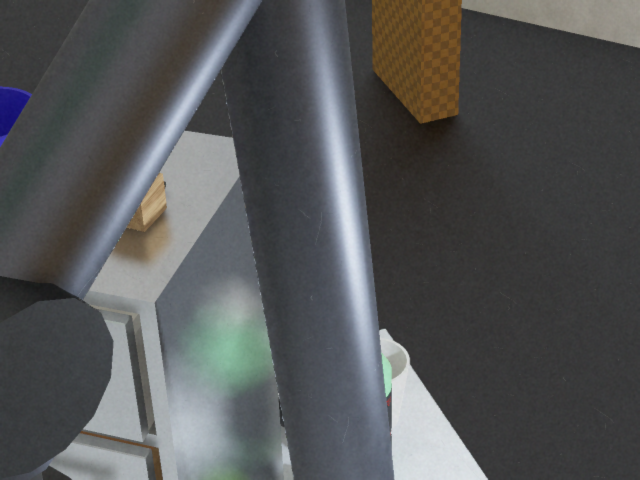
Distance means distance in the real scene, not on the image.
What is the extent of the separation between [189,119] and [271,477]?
2.427ft

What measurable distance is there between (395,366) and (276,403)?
0.200 meters

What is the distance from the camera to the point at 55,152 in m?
0.659

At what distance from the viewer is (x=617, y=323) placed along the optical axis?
2693mm

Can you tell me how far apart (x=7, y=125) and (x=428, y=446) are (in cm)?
61.1

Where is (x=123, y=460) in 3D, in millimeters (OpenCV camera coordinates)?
(-159, 178, 1098)

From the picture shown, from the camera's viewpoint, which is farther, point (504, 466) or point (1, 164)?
point (504, 466)

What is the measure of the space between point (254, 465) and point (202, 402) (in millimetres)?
192

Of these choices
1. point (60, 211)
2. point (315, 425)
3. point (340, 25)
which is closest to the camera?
point (60, 211)

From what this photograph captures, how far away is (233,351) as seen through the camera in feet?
3.906

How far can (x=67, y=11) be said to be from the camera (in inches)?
152.94

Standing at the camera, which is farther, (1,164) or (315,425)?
(315,425)

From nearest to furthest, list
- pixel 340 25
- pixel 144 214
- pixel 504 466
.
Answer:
pixel 340 25 < pixel 144 214 < pixel 504 466

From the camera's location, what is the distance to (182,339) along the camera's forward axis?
3.499ft

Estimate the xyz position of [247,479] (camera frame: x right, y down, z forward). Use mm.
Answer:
(-69, 227, 1291)

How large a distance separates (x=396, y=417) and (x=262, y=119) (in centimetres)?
78.0

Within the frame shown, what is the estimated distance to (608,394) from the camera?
2529 millimetres

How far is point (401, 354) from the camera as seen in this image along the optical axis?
4.858 feet

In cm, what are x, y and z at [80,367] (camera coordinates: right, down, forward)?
(-11.9, 6.3, 67.7)

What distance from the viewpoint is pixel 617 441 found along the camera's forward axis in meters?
2.430

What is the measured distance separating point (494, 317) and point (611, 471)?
0.457 meters

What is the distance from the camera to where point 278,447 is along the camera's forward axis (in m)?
1.375

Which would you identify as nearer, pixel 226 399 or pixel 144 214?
pixel 144 214
